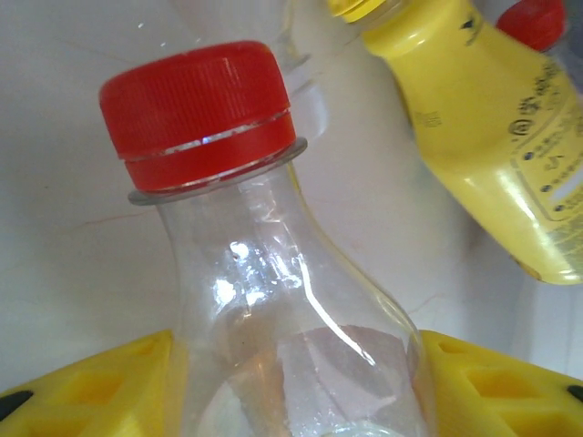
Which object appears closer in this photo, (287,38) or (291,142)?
(291,142)

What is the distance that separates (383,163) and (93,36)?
130mm

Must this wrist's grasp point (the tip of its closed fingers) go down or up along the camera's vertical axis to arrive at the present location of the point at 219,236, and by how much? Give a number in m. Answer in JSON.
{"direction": "up", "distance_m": 0.031}

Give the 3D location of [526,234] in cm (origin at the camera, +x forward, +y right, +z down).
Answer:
(17.5, 11.5, 0.8)

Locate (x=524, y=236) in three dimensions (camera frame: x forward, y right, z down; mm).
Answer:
(177, 116, 9)

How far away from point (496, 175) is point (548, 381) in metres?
0.105

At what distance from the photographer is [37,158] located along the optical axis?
3.60 inches

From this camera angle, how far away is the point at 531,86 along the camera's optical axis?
13.6 centimetres

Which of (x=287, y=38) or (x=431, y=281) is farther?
(x=431, y=281)

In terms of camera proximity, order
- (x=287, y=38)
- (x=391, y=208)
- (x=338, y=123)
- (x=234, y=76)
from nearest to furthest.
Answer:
1. (x=234, y=76)
2. (x=287, y=38)
3. (x=338, y=123)
4. (x=391, y=208)

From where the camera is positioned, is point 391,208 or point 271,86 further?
point 391,208

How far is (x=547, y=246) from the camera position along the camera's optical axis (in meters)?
0.177

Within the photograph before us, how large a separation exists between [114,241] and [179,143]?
0.055 metres

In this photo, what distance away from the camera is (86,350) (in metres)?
0.103

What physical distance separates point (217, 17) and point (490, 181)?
127mm

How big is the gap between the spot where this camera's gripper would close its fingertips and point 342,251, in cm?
7.7

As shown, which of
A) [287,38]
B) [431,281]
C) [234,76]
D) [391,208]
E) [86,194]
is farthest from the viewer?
[431,281]

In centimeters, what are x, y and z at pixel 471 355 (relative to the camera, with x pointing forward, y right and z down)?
(7.6, 3.8, 2.9)

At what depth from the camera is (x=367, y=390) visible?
7.2 cm

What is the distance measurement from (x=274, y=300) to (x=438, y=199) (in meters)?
0.166

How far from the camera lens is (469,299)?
9.87 inches

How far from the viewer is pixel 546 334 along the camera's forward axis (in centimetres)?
36.8

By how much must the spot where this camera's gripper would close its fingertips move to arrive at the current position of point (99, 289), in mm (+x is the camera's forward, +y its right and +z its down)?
(10, -58, -14)

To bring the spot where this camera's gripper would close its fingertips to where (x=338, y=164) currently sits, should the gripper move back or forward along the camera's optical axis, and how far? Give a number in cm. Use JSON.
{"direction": "forward", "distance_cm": 6.5}

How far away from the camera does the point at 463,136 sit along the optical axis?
0.483 ft

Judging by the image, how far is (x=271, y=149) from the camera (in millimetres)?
71

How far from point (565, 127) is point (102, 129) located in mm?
168
